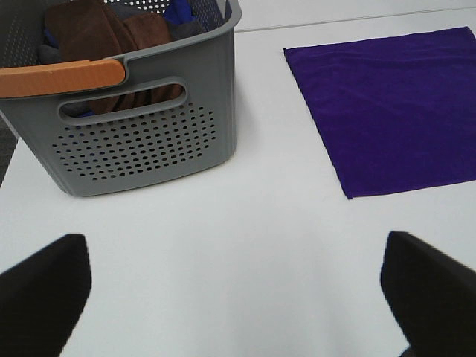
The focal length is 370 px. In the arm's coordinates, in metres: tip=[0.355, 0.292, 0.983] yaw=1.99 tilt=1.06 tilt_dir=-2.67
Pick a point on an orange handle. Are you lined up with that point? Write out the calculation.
Orange handle: at (60, 78)
Where the gripper would land if lowered vertically: below the image
Error right in the image ≈ -0.151 m
Error up in the image ≈ 0.195 m
Image right, in the arm's axes = (cos(yaw), sin(yaw)) = (cos(1.99), sin(1.99)) = (-0.407, 0.913)
Image up, in the arm's axes = (-sin(yaw), cos(yaw)) = (-0.913, -0.407)
Move = error right × image right + error up × image up = -0.151 × (-0.407, 0.913) + 0.195 × (-0.913, -0.407) = (-0.117, -0.217) m
Target = tip + move = (0.355, 0.292) + (-0.117, -0.217) = (0.238, 0.075) m
Length of the move = √((-0.117)² + (-0.217)²) = 0.247 m
Lined up (within 0.02 m)? 0.247 ≥ 0.02, so no
